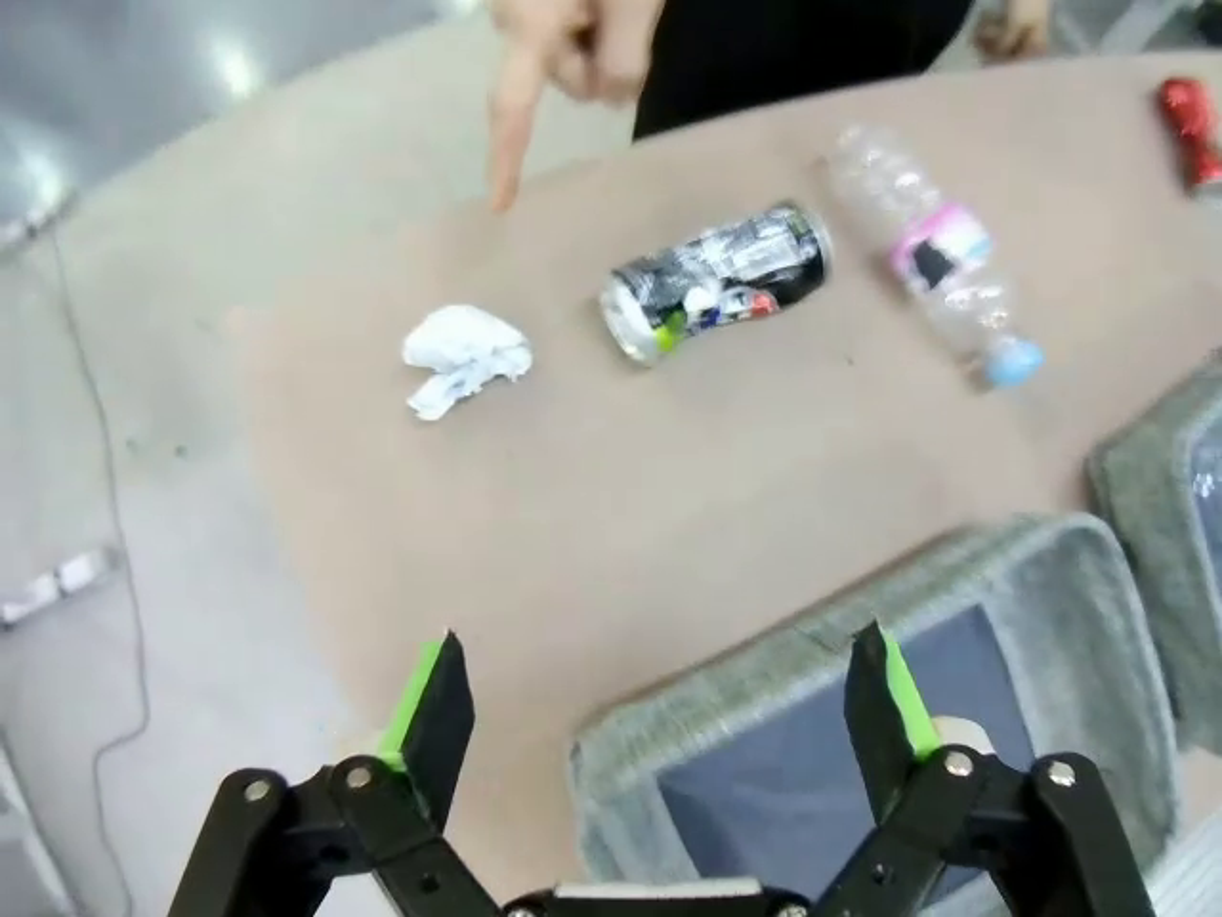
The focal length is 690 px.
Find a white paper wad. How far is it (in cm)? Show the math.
Pixel: (463, 356)
Opposite edges: (435, 310), (477, 391)
Span in the image = sqrt((477 - 435)**2 + (391 - 310)**2) = 91 px
Physical span ~ 4.7 cm
Distance from the camera = focal length * physical span / span in the image = 690 * 4.7 / 91 = 35.6 cm
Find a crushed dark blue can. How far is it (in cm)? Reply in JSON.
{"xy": [716, 285], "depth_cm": 33.5}
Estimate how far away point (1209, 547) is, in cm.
36.2
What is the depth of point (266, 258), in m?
1.27
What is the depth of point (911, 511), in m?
0.36
